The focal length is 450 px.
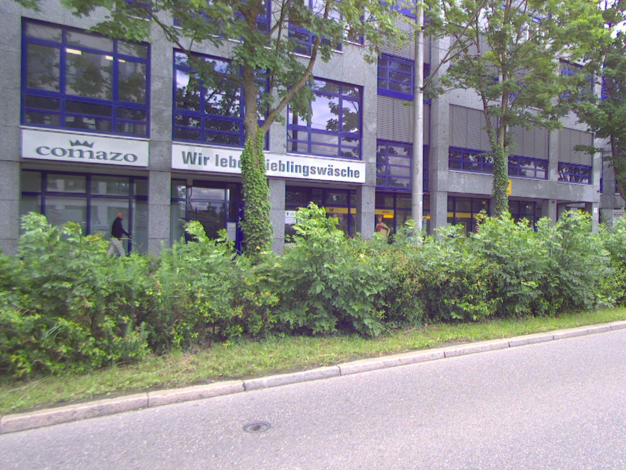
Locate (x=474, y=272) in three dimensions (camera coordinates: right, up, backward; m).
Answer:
(2.48, -0.55, -6.69)

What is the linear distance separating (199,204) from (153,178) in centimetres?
332

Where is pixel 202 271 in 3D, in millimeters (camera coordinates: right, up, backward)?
(-1267, -408, -5366)

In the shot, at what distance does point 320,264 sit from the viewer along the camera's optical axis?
18.2ft

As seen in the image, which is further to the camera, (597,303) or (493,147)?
(493,147)

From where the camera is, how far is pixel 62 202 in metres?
15.8

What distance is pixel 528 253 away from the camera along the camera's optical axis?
7263 millimetres

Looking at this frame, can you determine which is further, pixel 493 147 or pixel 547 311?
pixel 493 147

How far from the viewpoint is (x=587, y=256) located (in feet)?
26.4

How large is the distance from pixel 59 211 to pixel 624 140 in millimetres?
20994

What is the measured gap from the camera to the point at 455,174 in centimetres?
1921

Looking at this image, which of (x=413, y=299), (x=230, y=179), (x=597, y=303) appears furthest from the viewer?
(x=230, y=179)

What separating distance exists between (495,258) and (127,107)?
1147 cm

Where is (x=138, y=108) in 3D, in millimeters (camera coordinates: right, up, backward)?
(-5184, 3646, -13995)

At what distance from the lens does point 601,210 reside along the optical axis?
94.8 feet

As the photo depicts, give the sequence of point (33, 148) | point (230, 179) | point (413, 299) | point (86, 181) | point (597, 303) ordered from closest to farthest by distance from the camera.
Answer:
point (413, 299) → point (597, 303) → point (33, 148) → point (86, 181) → point (230, 179)

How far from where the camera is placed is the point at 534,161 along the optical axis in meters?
21.8

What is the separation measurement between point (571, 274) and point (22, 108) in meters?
13.8

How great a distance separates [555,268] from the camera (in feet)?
24.9

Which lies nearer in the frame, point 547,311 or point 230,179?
point 547,311

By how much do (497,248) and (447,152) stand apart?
42.8 feet

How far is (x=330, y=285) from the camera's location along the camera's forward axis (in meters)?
5.55

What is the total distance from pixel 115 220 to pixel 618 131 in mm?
18755
